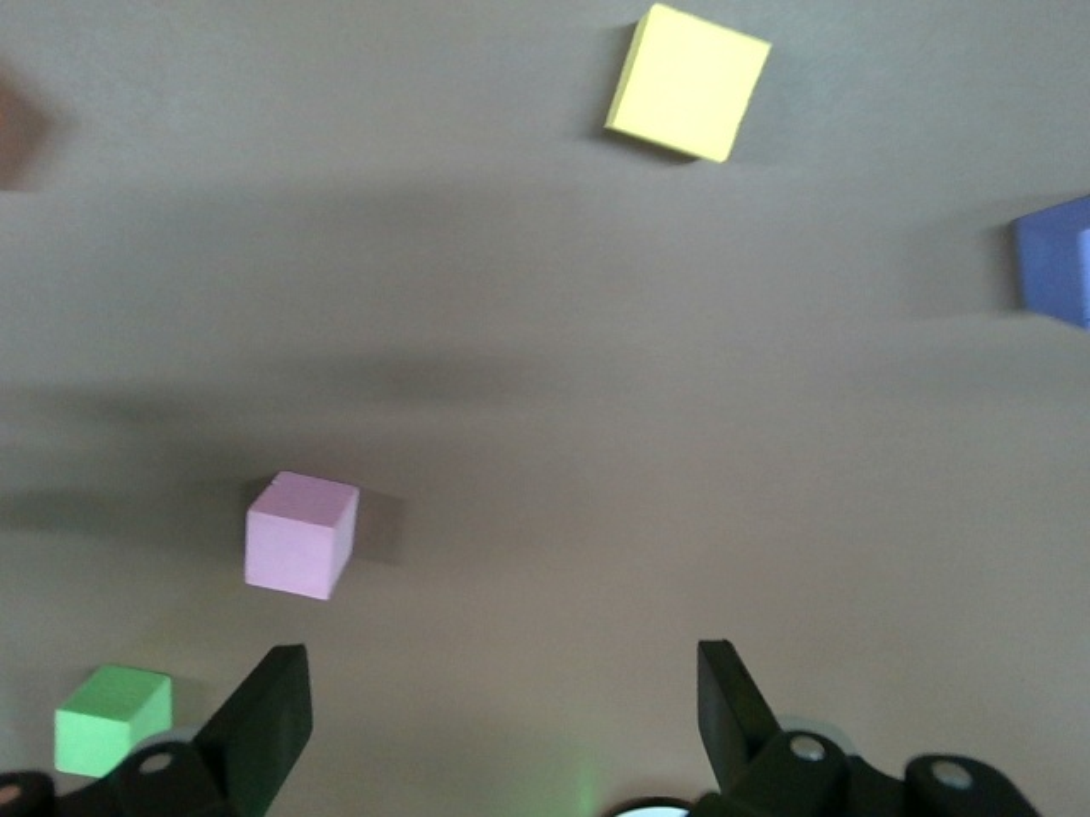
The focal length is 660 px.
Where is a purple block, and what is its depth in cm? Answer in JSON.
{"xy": [298, 542], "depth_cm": 44.4}
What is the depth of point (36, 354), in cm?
46.7
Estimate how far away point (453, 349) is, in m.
0.455
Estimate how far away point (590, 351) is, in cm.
45.2
